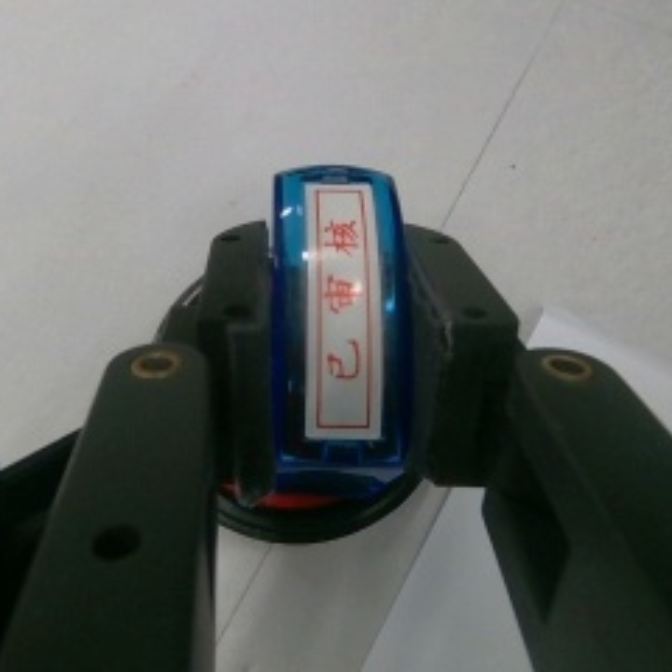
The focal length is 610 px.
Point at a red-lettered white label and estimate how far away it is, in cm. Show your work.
Location: (343, 309)
Edges: (344, 186), (344, 438)
Size in the image = 438 - 186 = 252 px
Real size ~ 4.3 cm
Depth = focal length * real size / size in the image = 610 * 4.3 / 252 = 10.4 cm
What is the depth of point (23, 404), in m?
0.151
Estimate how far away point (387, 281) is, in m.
0.099
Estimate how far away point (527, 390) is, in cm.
7.5
